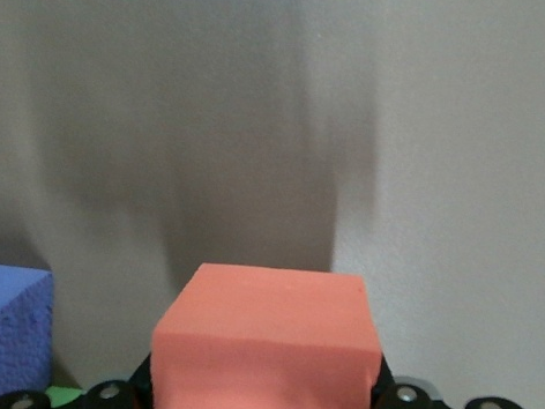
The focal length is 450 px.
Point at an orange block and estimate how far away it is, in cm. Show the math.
Pixel: (266, 355)
Edge pixels: (151, 365), (379, 368)
Apparent size = sqrt((379 - 151)**2 + (368 - 365)**2) = 228 px
Actual size ~ 6.1 cm
Distance from the camera = focal length * actual size / apparent size = 450 * 6.1 / 228 = 12.0 cm
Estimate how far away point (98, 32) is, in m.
0.18
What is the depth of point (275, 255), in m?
0.21
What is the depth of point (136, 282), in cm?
20.7
